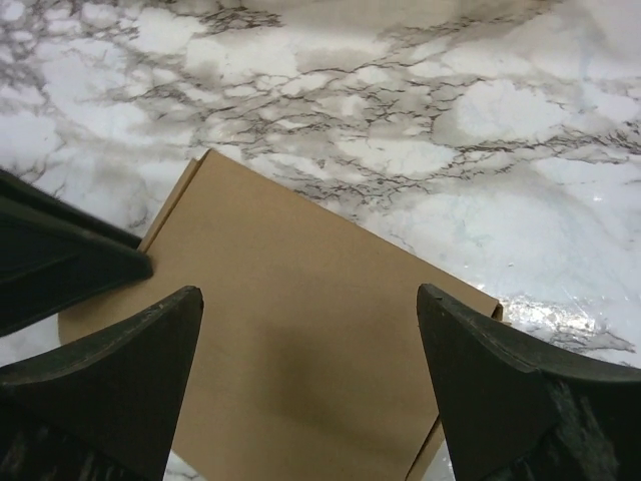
> Say which is more distant from the camera: the surface at (277, 94) or the surface at (573, 290).
1: the surface at (573, 290) 2: the surface at (277, 94)
2
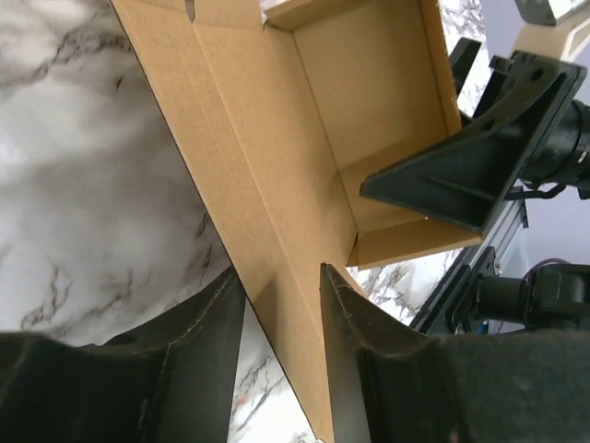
> Say which is more distant from the camera: the surface at (312, 201) or the surface at (176, 365).
1: the surface at (176, 365) 2: the surface at (312, 201)
2
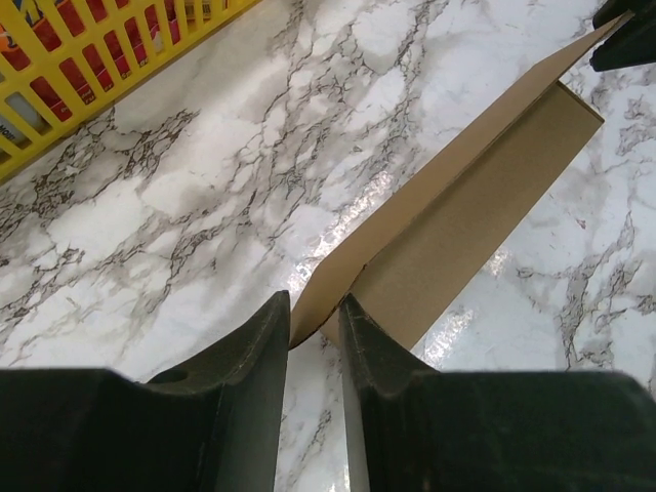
> Say which is more distant from the camera: the surface at (578, 255) or the surface at (192, 309).
1: the surface at (192, 309) 2: the surface at (578, 255)
2
